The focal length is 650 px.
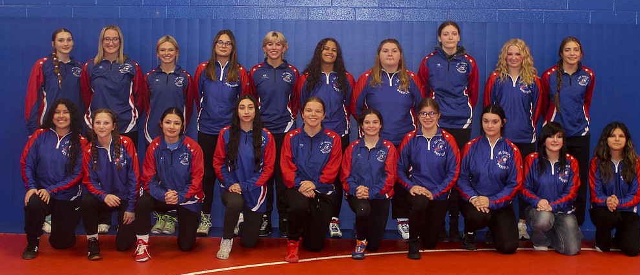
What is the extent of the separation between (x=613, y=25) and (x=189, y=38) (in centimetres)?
390

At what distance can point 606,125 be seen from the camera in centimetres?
559

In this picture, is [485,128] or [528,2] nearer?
[485,128]

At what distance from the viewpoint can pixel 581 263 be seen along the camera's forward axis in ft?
15.5

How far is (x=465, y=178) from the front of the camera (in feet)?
17.0

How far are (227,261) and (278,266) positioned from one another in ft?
1.31

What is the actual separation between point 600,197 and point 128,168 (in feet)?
12.3

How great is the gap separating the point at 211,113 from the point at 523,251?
2.77m

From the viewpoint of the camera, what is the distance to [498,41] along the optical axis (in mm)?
5930

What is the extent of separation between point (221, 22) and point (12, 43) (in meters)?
1.95

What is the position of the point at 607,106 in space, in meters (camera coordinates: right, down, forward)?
(2.64, -0.28, 5.94)

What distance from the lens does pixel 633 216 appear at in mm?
5086

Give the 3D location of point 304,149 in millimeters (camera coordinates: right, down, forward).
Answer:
(-120, 94, 5102)

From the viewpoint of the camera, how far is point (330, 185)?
5107 millimetres

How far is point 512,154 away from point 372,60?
5.35 feet

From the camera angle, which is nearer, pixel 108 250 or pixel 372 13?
pixel 108 250

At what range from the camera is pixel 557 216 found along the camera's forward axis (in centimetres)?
516

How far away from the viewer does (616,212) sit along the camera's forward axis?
5064 mm

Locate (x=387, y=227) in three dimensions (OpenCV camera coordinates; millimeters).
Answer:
(617, 832, 5952)

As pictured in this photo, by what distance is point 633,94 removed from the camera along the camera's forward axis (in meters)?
5.96

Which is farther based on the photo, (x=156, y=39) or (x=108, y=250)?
(x=156, y=39)
